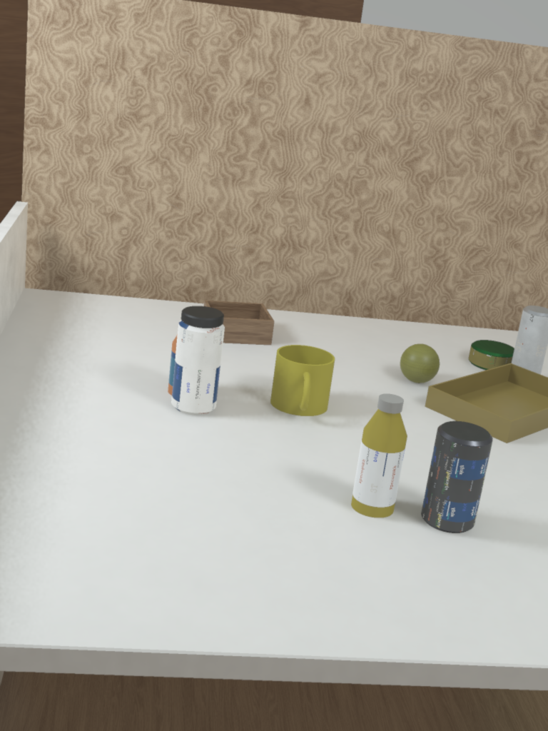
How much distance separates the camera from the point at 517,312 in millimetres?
2095

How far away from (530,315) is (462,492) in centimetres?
60.6

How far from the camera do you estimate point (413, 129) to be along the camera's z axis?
6.350 ft

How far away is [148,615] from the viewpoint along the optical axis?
94.7cm

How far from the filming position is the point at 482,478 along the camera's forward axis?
1162mm

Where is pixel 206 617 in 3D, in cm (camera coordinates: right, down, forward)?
(-6.6, 24.6, 95.7)

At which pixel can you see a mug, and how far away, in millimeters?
(302, 380), 1441 millimeters

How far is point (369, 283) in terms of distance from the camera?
6.691 feet

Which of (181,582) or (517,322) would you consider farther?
(517,322)

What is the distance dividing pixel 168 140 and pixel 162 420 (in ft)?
2.387

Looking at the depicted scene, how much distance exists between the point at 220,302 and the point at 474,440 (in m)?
0.772

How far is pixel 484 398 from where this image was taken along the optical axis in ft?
5.306

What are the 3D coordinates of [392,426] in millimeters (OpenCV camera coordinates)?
(141, 72, 1157)

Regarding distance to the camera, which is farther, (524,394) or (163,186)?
(163,186)

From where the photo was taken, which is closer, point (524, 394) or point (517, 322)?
point (524, 394)

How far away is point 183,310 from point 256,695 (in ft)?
3.468

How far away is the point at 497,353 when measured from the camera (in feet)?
5.752

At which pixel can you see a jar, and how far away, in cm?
[198, 360], 138.1 cm

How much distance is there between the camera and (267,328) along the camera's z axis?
1737 mm
